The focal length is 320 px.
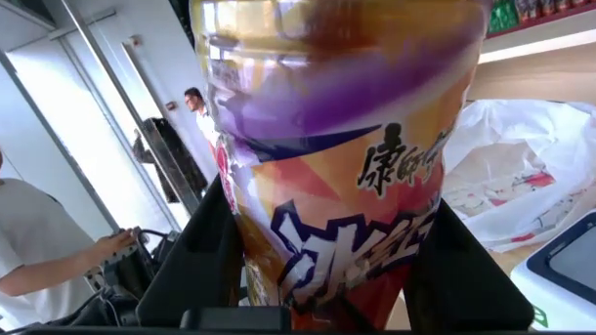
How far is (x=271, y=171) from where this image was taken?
67 millimetres

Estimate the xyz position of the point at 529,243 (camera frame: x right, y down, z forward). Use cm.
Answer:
(27.5, 9.1, 38.4)

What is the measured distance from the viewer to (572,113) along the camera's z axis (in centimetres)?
48.4

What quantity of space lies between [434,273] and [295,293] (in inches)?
1.35

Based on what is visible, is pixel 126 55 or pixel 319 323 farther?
pixel 126 55

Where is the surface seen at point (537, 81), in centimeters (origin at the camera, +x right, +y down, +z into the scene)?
(51.1, -18.3, 68.8)

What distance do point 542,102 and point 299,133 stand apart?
0.616 metres

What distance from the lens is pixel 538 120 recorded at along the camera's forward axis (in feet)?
1.733

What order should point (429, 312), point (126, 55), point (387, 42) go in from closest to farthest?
point (387, 42) → point (429, 312) → point (126, 55)

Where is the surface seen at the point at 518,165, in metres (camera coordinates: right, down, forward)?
(0.375, -0.003, 0.550)

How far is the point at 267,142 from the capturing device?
6.4cm

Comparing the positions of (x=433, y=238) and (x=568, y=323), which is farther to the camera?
(x=568, y=323)

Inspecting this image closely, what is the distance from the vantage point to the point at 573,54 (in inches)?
23.49

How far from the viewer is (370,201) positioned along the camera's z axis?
0.227 ft

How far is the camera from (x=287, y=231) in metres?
0.073

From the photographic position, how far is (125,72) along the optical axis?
3.218 m

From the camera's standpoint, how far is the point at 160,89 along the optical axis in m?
3.301

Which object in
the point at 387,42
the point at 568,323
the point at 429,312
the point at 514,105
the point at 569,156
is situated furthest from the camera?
the point at 514,105

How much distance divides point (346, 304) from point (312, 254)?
20 mm

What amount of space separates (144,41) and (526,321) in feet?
12.278

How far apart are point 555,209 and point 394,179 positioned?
1.421 feet

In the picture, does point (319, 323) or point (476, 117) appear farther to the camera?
point (476, 117)
